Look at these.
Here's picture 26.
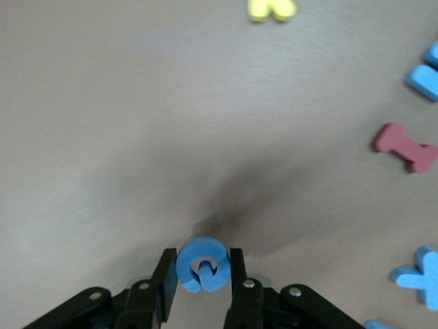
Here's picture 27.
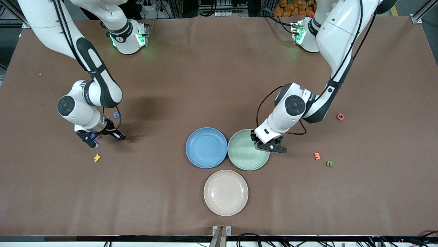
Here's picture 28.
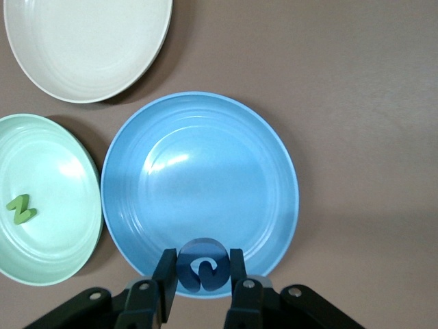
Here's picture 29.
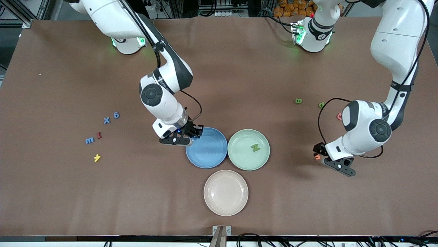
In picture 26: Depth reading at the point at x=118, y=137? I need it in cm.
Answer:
15.6 cm
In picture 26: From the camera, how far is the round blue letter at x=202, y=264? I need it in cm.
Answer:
14.3 cm
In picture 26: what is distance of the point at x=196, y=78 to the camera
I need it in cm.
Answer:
14.8 cm
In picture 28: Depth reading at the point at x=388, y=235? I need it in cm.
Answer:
23.6 cm
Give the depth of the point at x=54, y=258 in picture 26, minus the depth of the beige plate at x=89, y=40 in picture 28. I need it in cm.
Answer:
-11.6 cm
